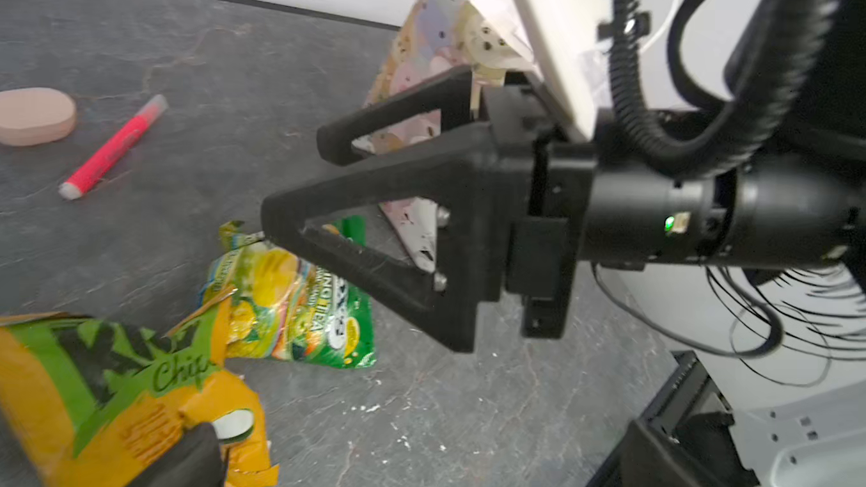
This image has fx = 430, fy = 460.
(1) How far to go forward till I'm level with the orange-multicolour candy packet at (102, 390) in cm?
Solution: About 10.9 cm.
(2) By how much should the gripper move forward to bring its tips level with the red marker at (93, 169) in cm?
Solution: About 27.1 cm.
(3) Should the end effector go left or right so it's aligned with the orange-multicolour candy packet at (102, 390)?
Solution: Left.
(4) Could you tell me how far to the left or right the red marker at (93, 169) is from the fingers in cm?
Solution: 28.0 cm left.
